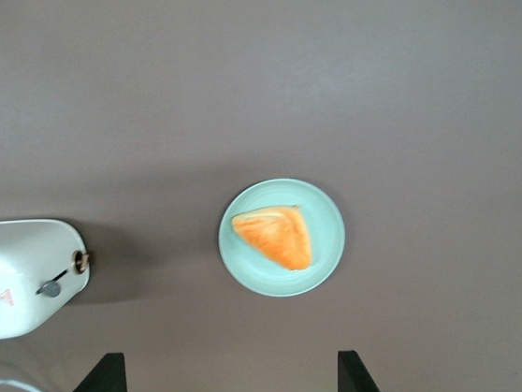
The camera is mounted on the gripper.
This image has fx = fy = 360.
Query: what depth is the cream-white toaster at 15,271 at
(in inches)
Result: about 18.0in
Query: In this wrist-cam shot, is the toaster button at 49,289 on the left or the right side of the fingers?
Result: left
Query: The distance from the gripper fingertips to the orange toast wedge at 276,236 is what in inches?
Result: about 16.0in
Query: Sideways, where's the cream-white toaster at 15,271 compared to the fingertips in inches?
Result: 11.9in left
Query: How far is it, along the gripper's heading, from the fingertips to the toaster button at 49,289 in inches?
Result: about 12.4in
